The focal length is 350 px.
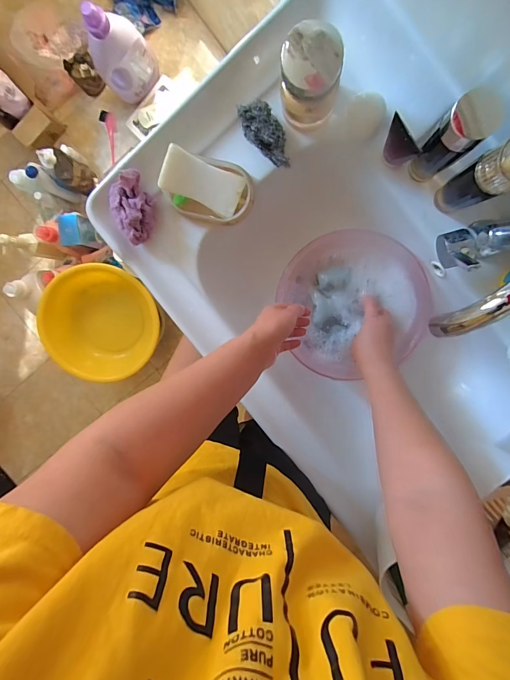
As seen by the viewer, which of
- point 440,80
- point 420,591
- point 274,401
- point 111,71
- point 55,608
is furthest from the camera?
point 111,71

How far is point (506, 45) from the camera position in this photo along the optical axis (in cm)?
32.6

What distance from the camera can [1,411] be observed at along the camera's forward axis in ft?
4.60

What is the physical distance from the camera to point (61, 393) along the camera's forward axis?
1338 mm

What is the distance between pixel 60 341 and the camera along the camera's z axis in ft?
3.70

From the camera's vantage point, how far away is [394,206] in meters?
0.50

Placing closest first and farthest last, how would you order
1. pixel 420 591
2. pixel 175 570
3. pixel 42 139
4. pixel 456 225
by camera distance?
pixel 175 570, pixel 420 591, pixel 456 225, pixel 42 139

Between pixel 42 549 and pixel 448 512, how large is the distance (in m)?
0.30

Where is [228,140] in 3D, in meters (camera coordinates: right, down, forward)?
(-0.038, -0.286, 0.495)

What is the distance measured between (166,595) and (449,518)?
0.23m

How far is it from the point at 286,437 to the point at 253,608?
36.8 cm

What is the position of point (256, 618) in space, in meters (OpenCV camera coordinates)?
(0.001, 0.153, 0.190)

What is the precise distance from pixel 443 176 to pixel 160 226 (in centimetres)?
40.6

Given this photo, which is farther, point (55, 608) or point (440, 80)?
point (440, 80)

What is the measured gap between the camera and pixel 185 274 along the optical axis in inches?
21.07

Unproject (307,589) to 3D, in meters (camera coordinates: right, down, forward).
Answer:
(0.035, 0.164, 0.227)

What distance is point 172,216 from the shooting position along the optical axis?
0.53m

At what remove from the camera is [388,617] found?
8.64 inches

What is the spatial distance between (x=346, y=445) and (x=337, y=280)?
273 millimetres

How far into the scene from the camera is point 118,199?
0.49 m

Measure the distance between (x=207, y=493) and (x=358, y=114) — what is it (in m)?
0.47

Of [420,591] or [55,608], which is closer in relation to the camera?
[55,608]

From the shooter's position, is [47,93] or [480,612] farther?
[47,93]
